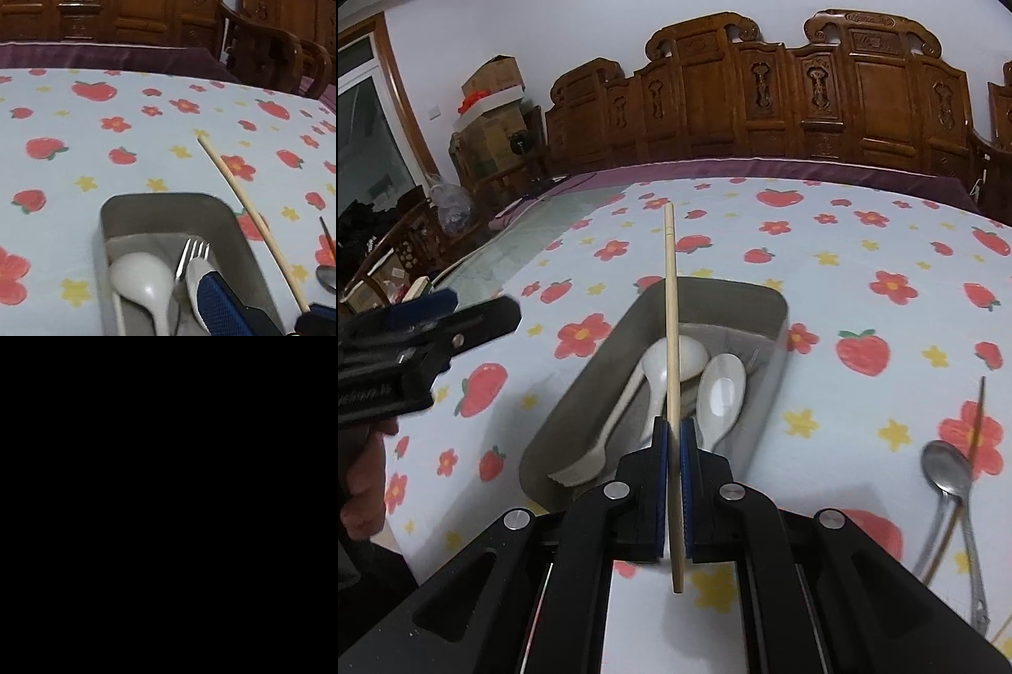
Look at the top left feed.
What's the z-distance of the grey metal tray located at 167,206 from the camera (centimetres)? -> 28.9 centimetres.
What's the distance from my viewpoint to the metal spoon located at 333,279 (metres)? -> 0.313 metres.
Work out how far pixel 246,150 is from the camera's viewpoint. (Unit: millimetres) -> 487 millimetres.
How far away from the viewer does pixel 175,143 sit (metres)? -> 0.455 metres.
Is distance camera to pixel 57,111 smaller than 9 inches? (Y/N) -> N.
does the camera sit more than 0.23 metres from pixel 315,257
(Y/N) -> Y.
